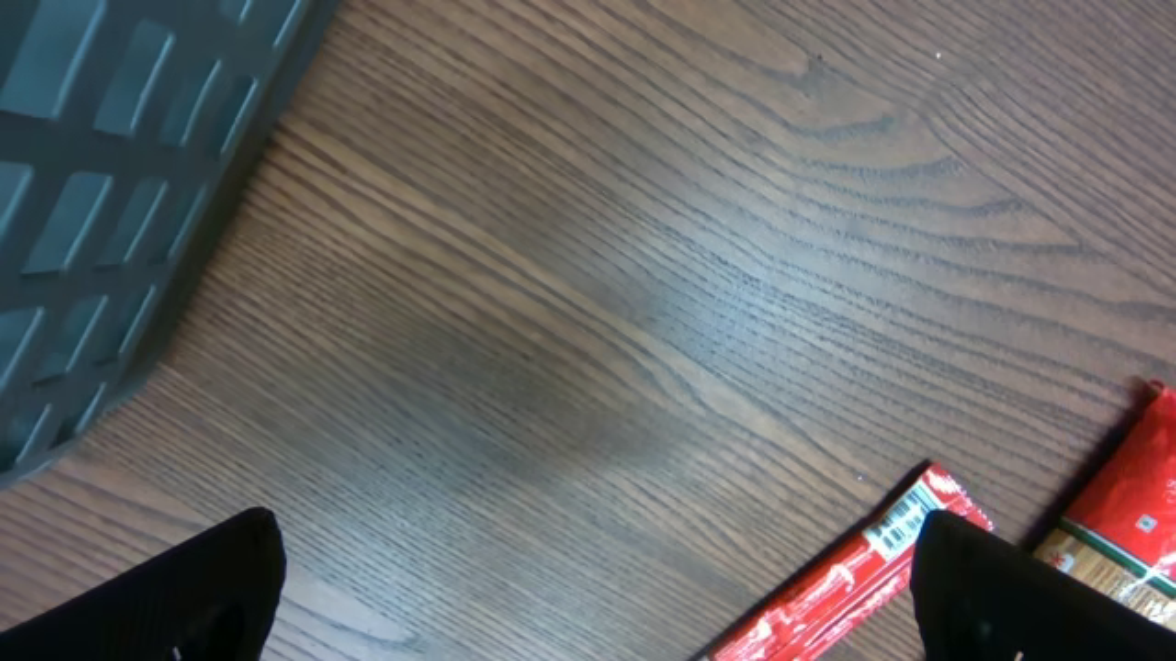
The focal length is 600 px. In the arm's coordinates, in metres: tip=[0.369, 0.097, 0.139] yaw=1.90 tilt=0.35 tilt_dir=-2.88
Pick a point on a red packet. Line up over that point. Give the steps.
Red packet: pixel (859, 577)
Going straight down, the gripper lands at: (578, 379)
Gap right in the picture ≈ 0.115 m
Gap up in the picture ≈ -0.080 m
Picture right, in the arm's axes = (cos(yaw), sin(yaw)) = (cos(1.90), sin(1.90)) = (-0.323, 0.946)
Picture up, in the arm's axes = (-sin(yaw), cos(yaw)) = (-0.946, -0.323)
Move = gap right × picture right + gap up × picture up = 0.115 × (-0.323, 0.946) + (-0.080) × (-0.946, -0.323) = (0.039, 0.135) m
New position = tip + move = (0.369, 0.097) + (0.039, 0.135) = (0.408, 0.232) m
Distance to move = √(0.039² + 0.135²) = 0.141 m
Lined up to begin with (within 0.02 m)? 0.141 ≥ 0.02, so no
